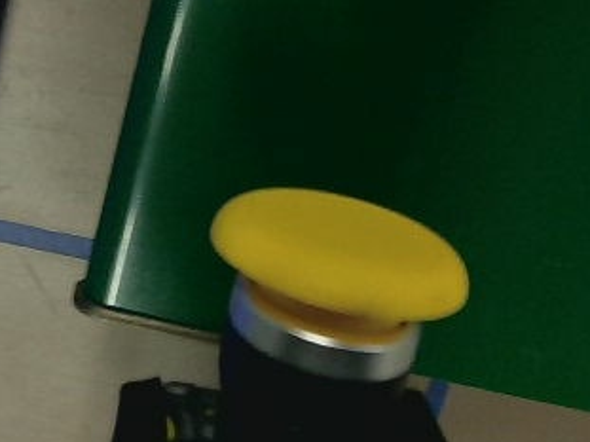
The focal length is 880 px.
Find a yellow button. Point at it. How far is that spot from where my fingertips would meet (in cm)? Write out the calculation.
Where the fingertips would meet: at (285, 436), depth ≈ 16.0 cm
Yellow button: at (346, 255), depth ≈ 15.2 cm
Forward = object depth − fingertip depth = 15.2 − 16.0 = -0.8 cm
Right of the fingertips ≈ 1.0 cm
Down from the fingertips ≈ -3.4 cm
Total distance = √(forward² + right² + down²) = √((-0.8)² + 1.0² + (-3.4)²) = 3.6 cm
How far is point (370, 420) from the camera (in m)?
0.141
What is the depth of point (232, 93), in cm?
30.0
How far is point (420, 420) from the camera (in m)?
0.143
